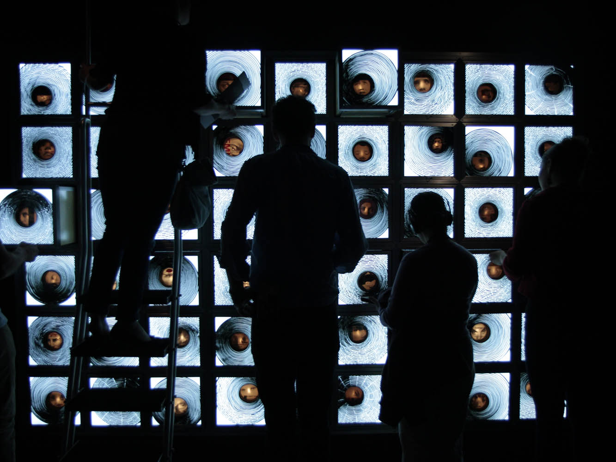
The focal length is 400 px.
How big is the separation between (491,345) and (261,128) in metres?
1.72

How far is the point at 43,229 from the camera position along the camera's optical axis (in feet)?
6.54

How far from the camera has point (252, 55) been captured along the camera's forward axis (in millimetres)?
2020

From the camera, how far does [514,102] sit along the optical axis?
2139mm

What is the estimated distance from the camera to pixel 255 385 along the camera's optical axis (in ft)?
7.03

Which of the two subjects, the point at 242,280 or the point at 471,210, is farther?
the point at 471,210

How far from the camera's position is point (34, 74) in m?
2.05

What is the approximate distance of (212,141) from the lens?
2050 millimetres

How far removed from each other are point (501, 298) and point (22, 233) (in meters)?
2.53

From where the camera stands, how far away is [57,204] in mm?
1900

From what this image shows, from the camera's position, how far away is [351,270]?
57.2 inches

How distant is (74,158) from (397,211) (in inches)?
67.4

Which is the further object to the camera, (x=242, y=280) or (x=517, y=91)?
(x=517, y=91)

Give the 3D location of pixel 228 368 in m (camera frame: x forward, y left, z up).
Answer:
(2.11, 0.42, -0.74)

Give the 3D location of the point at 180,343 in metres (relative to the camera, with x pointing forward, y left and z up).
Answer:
(2.11, 0.68, -0.60)

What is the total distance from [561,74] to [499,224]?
0.88 m

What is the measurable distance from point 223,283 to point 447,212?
1200 mm

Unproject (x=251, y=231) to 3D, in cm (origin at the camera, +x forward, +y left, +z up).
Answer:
(207, 30, 0)

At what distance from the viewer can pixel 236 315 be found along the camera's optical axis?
211 centimetres

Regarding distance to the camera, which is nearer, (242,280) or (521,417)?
(242,280)

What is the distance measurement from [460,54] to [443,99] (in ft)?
0.83
